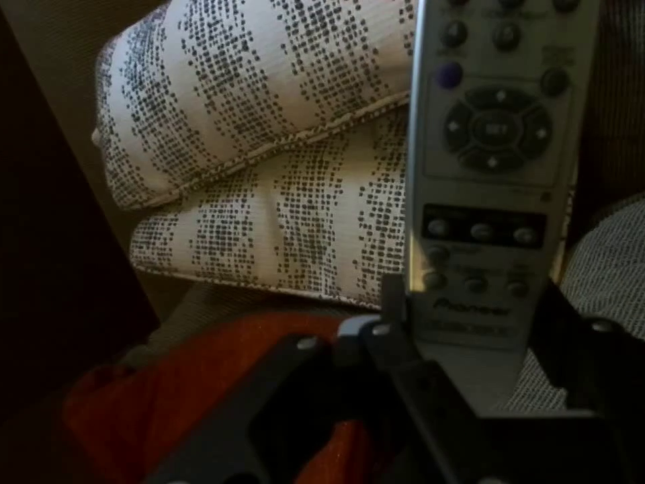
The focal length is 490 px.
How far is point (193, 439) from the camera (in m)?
0.088
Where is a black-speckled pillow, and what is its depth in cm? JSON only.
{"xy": [234, 78], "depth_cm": 52.5}
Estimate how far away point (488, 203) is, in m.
0.136
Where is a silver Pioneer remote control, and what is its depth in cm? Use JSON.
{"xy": [503, 49], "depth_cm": 11.9}
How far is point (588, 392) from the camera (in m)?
0.106
